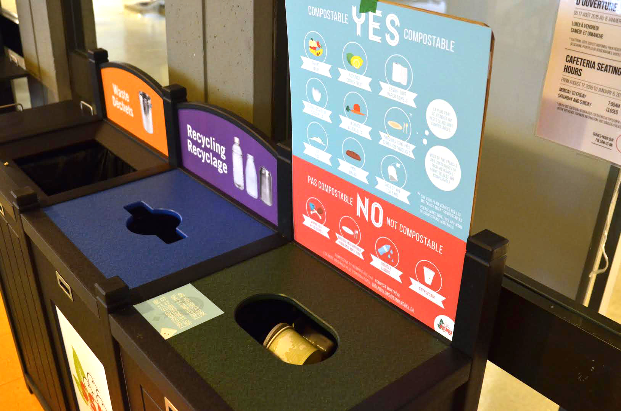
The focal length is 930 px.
Which one is less deep in the scene, the orange waste sign at (135, 106) or the red lower sign panel at (378, 245)? Tell me briefly.
=> The red lower sign panel sits closer.
Find the distance between the black garbage bag liner at (73, 167) and the camera. [metres] Tell me briefly.
=> That's 2.89 m.
